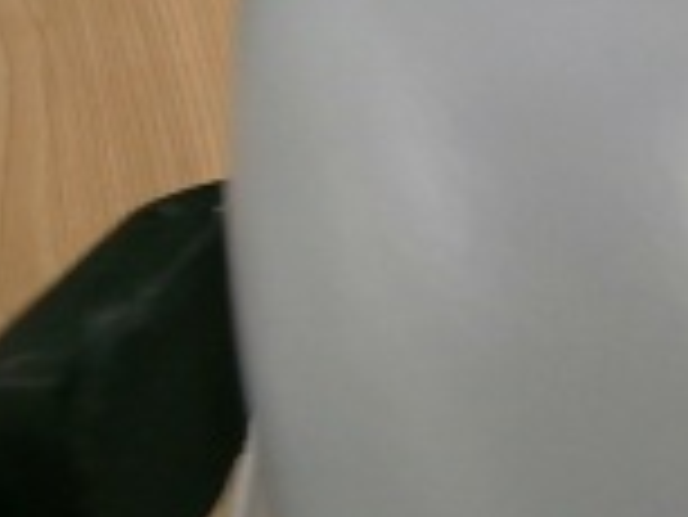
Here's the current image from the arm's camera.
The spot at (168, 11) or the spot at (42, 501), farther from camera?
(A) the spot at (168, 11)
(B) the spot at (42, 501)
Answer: A
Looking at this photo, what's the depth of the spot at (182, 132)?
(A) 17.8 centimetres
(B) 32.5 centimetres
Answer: B
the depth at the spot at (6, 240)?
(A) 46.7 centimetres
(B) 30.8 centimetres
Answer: B
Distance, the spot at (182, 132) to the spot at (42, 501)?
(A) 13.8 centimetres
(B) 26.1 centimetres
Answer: B
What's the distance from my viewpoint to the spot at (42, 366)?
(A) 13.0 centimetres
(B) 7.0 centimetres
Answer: B
